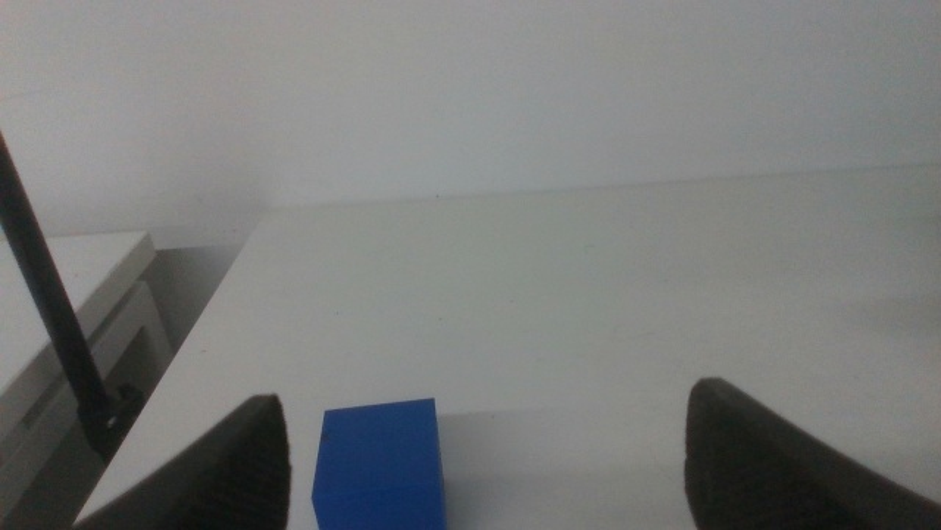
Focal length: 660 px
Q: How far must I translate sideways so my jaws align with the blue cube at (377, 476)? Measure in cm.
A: Estimate: 4.2cm left.
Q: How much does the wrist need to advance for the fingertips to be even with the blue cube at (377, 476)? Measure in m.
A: Around 0.123m forward.
